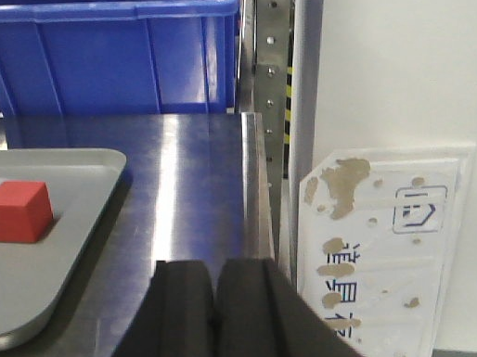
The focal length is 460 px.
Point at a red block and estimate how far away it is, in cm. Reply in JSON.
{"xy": [18, 210], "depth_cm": 34.2}
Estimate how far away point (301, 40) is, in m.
0.844
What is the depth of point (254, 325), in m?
0.093
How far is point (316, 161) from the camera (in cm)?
84.6
